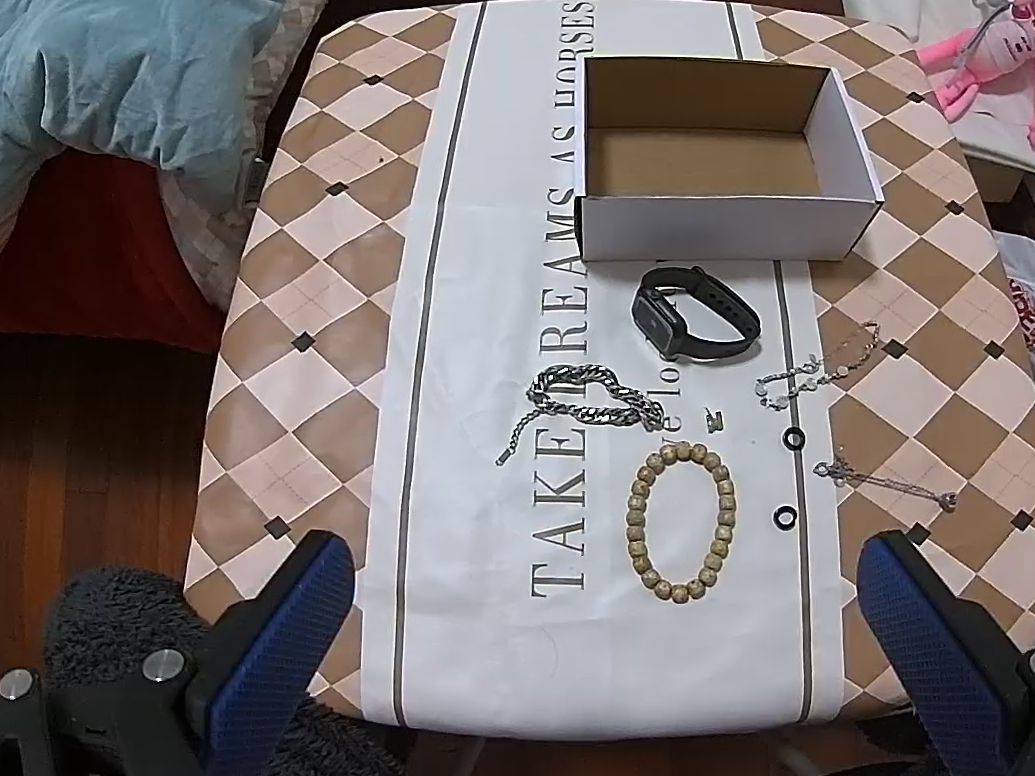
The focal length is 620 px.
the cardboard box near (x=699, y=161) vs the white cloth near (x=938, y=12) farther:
The white cloth
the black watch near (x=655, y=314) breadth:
75 mm
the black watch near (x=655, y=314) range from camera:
346 mm
